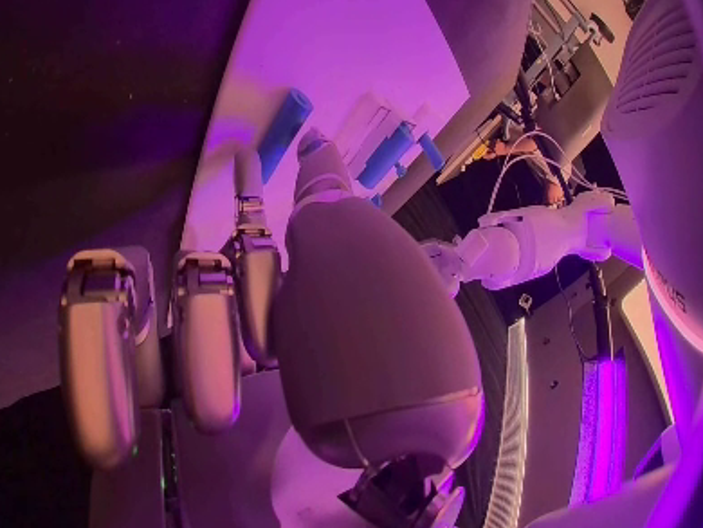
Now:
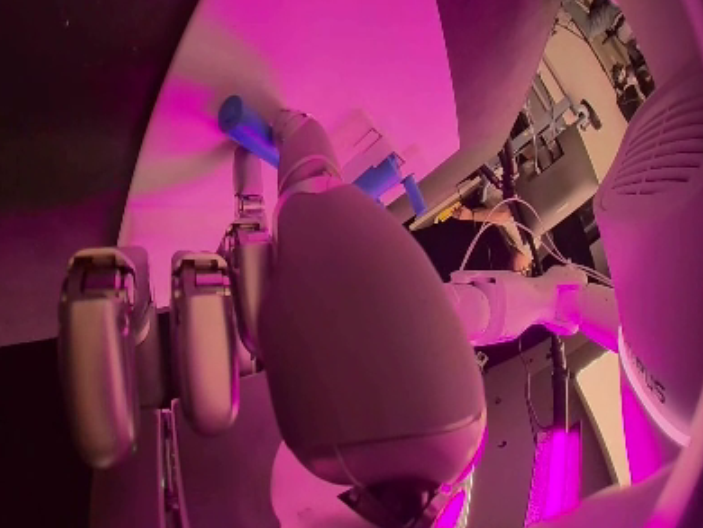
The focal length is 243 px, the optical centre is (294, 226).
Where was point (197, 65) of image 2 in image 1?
[235, 105]
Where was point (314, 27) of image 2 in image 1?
[321, 47]
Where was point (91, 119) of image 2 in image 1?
[153, 167]
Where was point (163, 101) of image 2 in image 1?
[211, 138]
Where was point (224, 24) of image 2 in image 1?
[252, 69]
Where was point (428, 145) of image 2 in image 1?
[437, 103]
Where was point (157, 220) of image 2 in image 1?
[212, 231]
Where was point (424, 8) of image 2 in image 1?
out of view
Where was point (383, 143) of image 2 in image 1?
[392, 116]
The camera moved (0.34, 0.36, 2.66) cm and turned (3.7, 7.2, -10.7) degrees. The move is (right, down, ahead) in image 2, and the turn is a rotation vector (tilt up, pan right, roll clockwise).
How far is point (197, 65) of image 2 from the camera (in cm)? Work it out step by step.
Match in image 1: (235, 105)
Lens distortion: too large to triangulate
Depth by eye ≈ 7.8 cm
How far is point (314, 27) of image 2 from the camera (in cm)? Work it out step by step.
Match in image 1: (321, 47)
Lens distortion: too large to triangulate
Depth by eye ≈ 8.5 cm
